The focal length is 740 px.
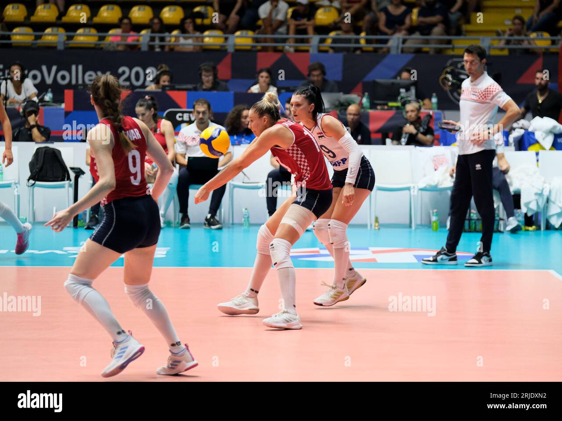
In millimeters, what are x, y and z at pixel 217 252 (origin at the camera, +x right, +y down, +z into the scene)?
(-710, 463, 8220)

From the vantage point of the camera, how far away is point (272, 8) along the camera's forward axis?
15438 mm

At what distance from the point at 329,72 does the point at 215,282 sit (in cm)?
764

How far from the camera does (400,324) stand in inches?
194

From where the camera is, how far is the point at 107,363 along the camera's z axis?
385 cm

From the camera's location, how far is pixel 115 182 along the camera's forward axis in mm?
3513

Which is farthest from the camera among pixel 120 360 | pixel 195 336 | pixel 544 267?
pixel 544 267

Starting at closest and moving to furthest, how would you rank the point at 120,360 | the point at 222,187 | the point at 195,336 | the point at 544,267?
the point at 120,360 < the point at 195,336 < the point at 544,267 < the point at 222,187

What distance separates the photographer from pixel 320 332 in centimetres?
465

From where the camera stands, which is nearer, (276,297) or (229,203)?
(276,297)

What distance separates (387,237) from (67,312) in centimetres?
538

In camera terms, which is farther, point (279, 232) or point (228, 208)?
point (228, 208)

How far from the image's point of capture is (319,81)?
1214 centimetres

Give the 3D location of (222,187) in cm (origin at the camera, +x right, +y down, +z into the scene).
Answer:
(-83, -32, 1046)

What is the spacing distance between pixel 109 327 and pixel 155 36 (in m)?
12.1

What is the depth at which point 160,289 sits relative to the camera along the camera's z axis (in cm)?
603

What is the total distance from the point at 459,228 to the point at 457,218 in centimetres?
11

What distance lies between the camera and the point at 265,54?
44.0 ft

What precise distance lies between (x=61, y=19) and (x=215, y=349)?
13.8 meters

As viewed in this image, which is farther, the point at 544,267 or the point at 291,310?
the point at 544,267

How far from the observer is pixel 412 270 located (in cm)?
710
